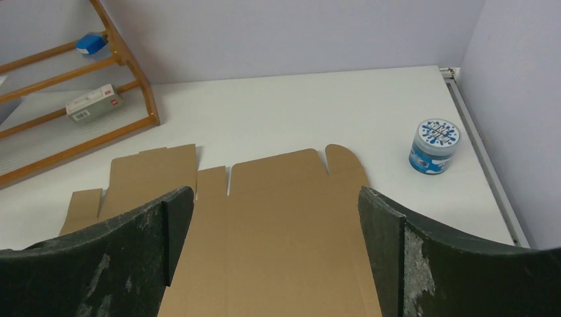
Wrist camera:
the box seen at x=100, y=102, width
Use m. About 0.058 m across.
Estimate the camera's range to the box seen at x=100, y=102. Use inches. The camera is 25.9 in from the box seen at x=100, y=102.
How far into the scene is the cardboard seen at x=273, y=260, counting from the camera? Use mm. I'd say 424 mm.
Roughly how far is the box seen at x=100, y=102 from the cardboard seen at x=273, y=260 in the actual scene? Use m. Just about 0.550 m.
